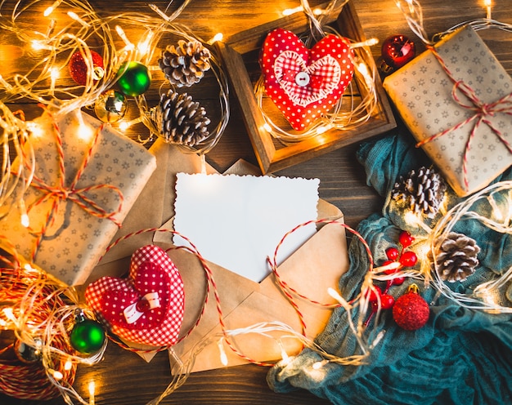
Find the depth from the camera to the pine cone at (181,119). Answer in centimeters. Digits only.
52.5
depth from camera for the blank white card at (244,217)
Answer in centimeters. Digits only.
56.0
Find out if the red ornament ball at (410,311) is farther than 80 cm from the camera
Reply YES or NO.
NO.
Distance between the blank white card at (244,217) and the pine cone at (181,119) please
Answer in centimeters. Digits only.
9.4
